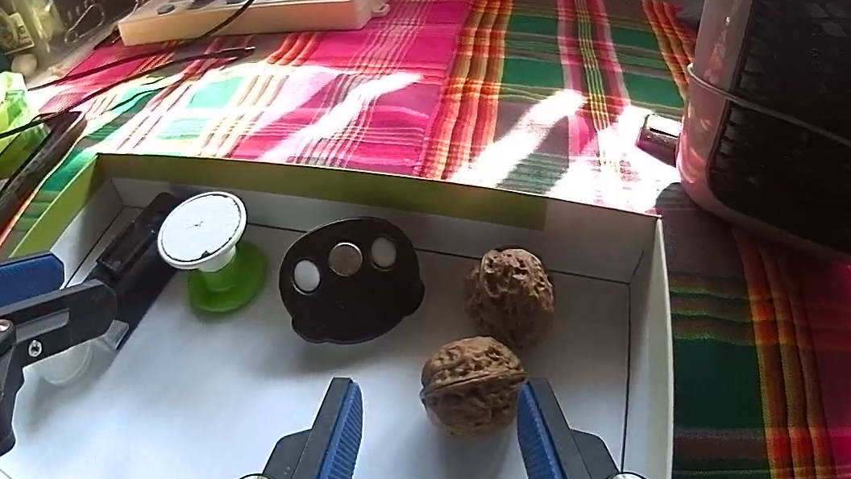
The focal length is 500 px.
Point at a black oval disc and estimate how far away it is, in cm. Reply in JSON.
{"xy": [350, 280], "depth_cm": 15.5}
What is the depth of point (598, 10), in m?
0.348
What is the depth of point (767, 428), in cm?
13.3
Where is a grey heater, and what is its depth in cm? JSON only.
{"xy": [826, 90], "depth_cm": 12.3}
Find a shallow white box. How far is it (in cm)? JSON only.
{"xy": [181, 429], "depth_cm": 14.3}
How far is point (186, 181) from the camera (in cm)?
18.8
